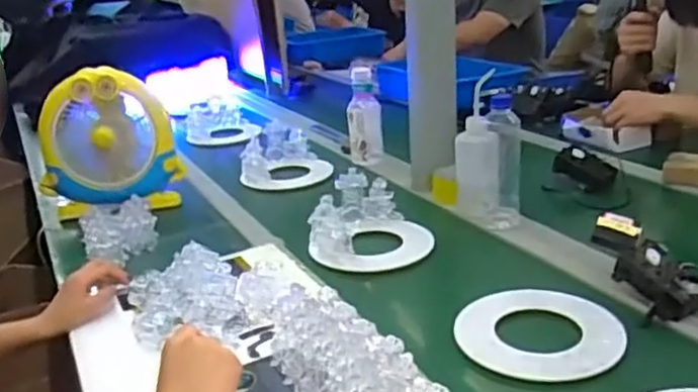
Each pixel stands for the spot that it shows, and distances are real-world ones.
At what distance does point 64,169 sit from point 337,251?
0.559m

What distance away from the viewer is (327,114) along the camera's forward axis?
232.4 centimetres

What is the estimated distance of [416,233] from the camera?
111.6 cm

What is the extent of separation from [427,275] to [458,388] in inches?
10.00

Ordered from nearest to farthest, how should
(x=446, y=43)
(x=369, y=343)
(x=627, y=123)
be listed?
1. (x=369, y=343)
2. (x=446, y=43)
3. (x=627, y=123)

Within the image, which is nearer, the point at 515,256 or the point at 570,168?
the point at 515,256

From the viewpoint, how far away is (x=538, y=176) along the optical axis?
1344mm

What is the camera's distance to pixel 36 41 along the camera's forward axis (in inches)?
91.88

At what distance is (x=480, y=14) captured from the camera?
220.3cm

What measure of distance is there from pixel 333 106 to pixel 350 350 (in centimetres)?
170.7

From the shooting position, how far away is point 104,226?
111.9 cm

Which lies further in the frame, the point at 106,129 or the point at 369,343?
the point at 106,129

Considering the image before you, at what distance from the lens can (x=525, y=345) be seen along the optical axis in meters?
0.825

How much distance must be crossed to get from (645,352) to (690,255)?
1202mm

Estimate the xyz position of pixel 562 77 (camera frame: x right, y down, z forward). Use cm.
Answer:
(70.1, -38.9, 227.3)

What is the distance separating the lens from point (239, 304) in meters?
0.892

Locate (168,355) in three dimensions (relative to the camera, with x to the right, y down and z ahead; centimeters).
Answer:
(-15.2, 13.4, 58.5)

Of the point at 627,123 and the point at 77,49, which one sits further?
the point at 77,49

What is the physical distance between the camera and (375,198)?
116.3cm

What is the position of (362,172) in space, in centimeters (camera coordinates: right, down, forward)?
(2.3, -4.0, 115.5)

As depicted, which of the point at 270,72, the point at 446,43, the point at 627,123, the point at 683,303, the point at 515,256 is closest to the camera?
the point at 683,303

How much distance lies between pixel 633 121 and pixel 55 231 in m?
1.176

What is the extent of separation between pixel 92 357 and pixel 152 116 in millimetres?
532
